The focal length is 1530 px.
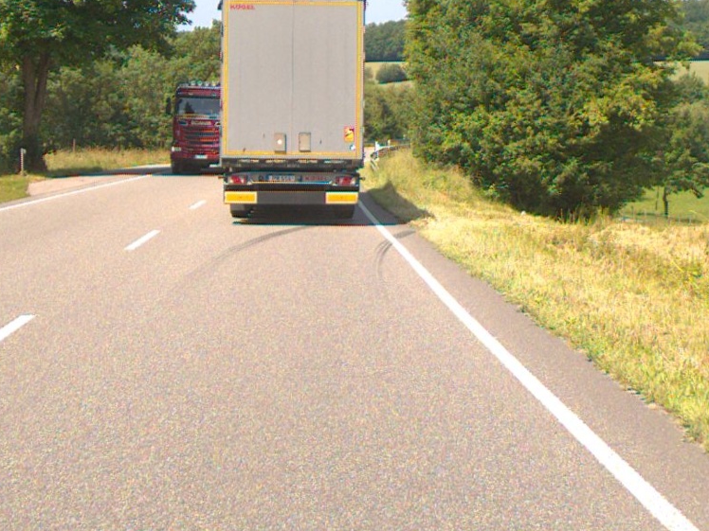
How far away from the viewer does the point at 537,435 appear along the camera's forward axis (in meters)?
7.92

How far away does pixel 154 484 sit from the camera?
678cm

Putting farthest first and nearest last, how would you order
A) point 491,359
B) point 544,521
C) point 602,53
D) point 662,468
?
point 602,53
point 491,359
point 662,468
point 544,521

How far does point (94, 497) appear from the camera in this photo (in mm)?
6494

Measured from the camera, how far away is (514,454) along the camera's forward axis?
7.47m

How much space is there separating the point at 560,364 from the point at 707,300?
13.4 feet

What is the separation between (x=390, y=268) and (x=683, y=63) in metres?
37.9

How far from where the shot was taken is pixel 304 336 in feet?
38.5

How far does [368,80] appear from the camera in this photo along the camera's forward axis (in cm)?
2579

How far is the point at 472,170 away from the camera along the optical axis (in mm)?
52689

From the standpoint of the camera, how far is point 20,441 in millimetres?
7584

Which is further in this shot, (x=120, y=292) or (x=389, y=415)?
(x=120, y=292)

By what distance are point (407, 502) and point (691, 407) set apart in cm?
248

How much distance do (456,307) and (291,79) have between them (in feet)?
41.5

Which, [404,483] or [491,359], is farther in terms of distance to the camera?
[491,359]

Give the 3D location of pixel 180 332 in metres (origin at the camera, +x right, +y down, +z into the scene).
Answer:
(-1.36, 0.50, 12.01)

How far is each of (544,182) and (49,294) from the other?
127 ft

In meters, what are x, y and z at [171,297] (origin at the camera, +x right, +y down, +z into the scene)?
(-1.72, 0.29, 14.43)

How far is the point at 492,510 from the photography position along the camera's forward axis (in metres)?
6.41

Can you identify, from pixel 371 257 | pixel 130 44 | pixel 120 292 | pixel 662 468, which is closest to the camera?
pixel 662 468

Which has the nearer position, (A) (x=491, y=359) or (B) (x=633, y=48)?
(A) (x=491, y=359)

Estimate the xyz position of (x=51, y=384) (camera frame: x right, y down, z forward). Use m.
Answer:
(-1.84, 0.69, 9.37)

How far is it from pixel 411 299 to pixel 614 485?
7719 mm
